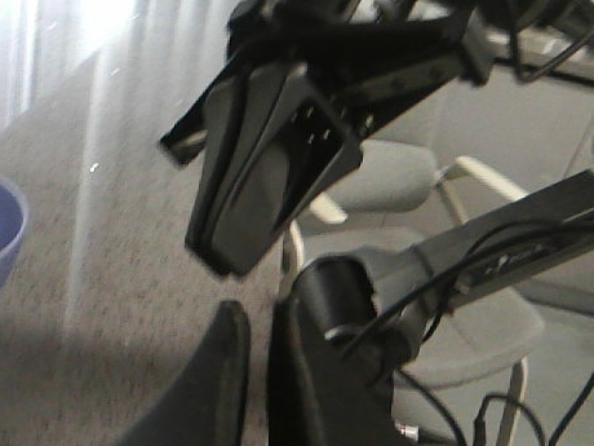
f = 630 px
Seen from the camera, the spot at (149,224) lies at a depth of fifty-six centimetres.
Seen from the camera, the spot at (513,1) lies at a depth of thirty-four centimetres.
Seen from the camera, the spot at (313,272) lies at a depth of fifty-three centimetres.
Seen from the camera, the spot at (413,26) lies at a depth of twenty-five centimetres.
